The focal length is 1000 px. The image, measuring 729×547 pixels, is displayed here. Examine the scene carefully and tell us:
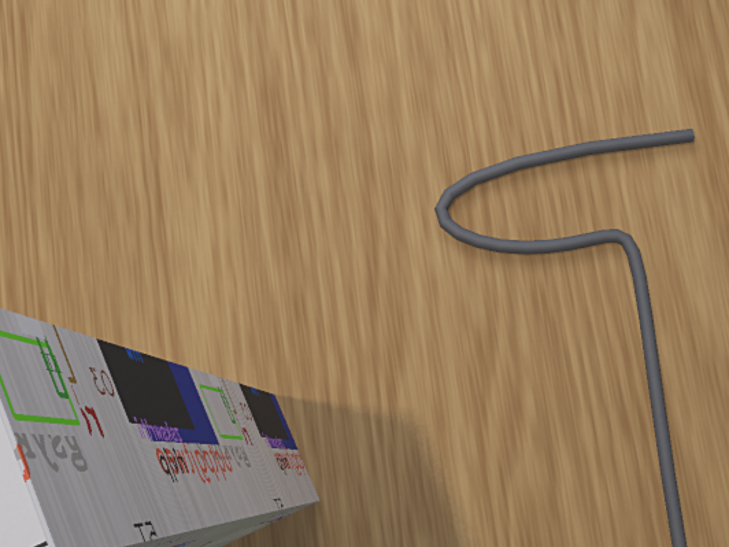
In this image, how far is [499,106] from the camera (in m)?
0.502

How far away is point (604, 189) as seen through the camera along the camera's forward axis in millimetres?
488

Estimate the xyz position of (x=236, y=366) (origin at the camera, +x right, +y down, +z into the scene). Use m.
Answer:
(-0.062, 0.045, 0.494)

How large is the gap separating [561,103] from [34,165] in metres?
0.269

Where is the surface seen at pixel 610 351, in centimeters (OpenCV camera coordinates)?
(11.8, 3.7, 47.3)

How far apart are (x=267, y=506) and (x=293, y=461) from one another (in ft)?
0.291

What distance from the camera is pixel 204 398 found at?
35.2 centimetres

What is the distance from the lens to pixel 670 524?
1.477 ft

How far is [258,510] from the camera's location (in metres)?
0.352

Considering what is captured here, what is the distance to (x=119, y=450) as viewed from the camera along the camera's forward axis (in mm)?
248

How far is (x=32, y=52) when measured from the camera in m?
0.538

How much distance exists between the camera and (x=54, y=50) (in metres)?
0.536

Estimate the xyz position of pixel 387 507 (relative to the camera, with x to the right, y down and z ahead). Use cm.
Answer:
(1.1, 11.0, 47.2)

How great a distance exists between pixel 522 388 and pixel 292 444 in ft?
0.367

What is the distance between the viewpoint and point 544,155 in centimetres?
48.8
